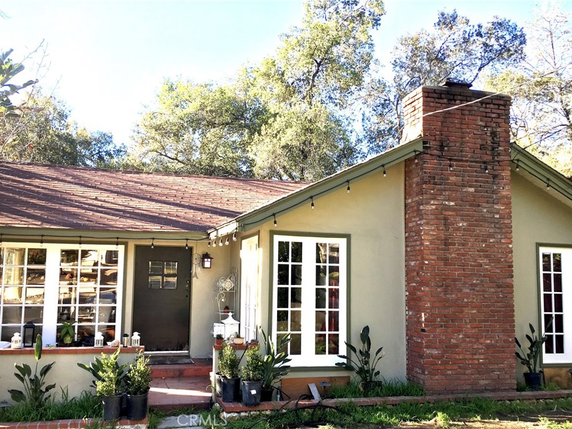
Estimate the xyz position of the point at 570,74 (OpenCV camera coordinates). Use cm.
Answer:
(964, -475, 1829)

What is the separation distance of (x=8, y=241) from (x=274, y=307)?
14.0 feet

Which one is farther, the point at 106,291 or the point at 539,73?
the point at 539,73

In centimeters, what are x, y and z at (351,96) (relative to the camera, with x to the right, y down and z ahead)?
(303, -543, 2464)

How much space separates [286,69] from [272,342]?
18827mm

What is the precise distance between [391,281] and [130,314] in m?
4.41

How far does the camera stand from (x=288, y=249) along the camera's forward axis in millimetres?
7611

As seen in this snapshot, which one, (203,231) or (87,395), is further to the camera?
(203,231)

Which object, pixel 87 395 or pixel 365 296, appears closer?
pixel 87 395

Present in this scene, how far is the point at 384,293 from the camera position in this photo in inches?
313

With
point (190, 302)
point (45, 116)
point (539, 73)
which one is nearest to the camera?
point (190, 302)

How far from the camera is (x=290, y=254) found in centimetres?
761

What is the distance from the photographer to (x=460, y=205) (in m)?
7.84

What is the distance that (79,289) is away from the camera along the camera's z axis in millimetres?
8472

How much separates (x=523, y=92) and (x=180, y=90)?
16605mm

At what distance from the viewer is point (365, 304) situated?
7837mm

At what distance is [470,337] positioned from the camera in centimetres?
761

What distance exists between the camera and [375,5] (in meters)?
24.9

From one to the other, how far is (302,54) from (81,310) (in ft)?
58.9

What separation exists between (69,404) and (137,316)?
300 cm

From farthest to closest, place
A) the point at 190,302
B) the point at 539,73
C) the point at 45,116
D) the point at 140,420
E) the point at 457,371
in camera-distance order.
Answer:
1. the point at 45,116
2. the point at 539,73
3. the point at 190,302
4. the point at 457,371
5. the point at 140,420

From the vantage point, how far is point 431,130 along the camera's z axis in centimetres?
790

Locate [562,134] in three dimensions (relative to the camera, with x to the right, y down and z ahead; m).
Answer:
(9.00, -2.61, 17.56)
